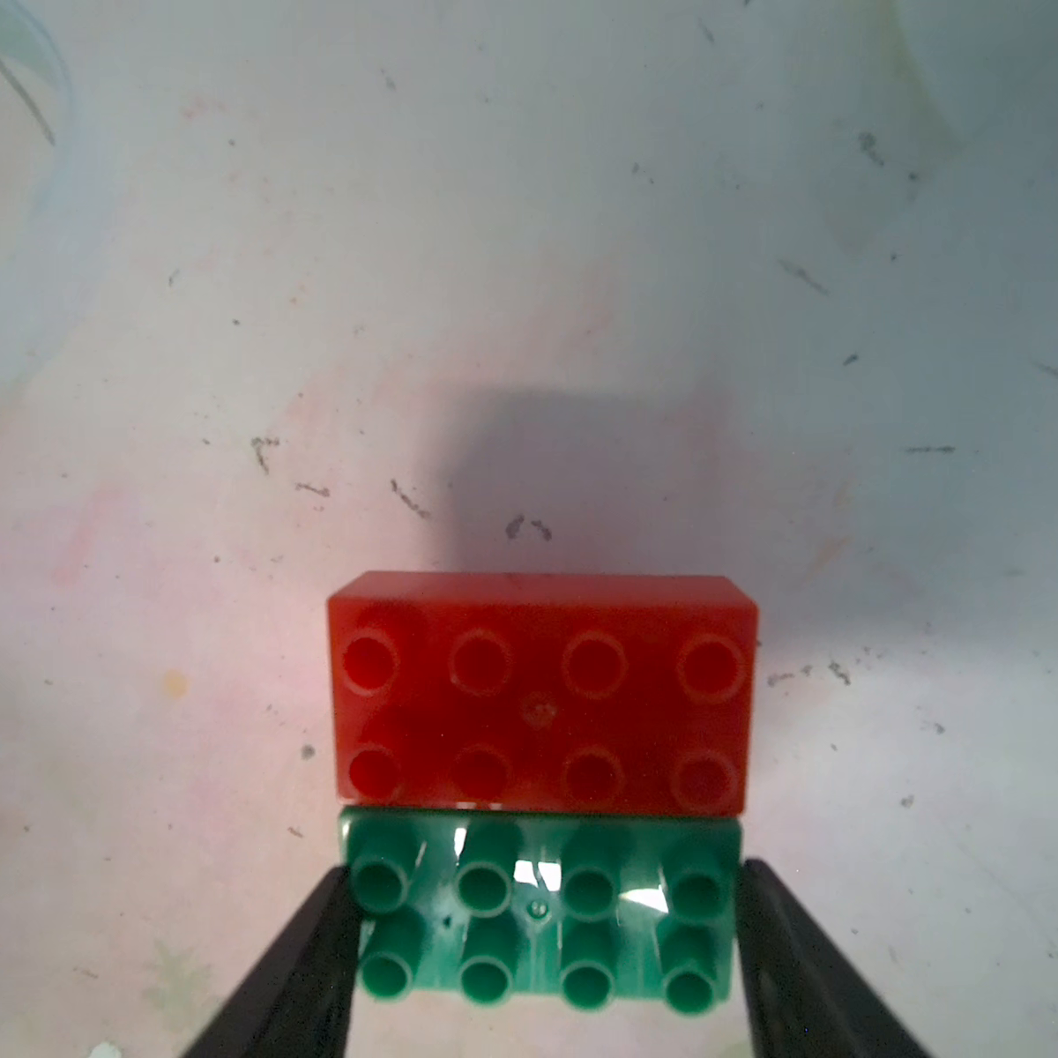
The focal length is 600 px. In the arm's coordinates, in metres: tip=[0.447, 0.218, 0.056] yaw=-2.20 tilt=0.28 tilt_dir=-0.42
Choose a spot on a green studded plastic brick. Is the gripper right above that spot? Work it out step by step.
Green studded plastic brick: pixel (539, 908)
Going straight down, the gripper lands at: (535, 888)
Offset right in the image: about 0.001 m
Offset up in the image: about -0.001 m
Image right, in the arm's axes = (cos(yaw), sin(yaw)) = (cos(-2.20), sin(-2.20)) = (-0.589, -0.808)
Image up, in the arm's axes = (-sin(yaw), cos(yaw)) = (0.808, -0.589)
Move = offset right * image right + offset up * image up = 0.001 * (-0.589, -0.808) + (-0.001) * (0.808, -0.589) = (-0.001, 0.000) m
Target = tip + move = (0.447, 0.218) + (-0.001, 0.000) = (0.446, 0.218) m
Distance to move = sqrt((-0.001)^2 + 0.000^2) = 0.001 m
Lined up (within 0.02 m)? 0.001 < 0.02, so yes
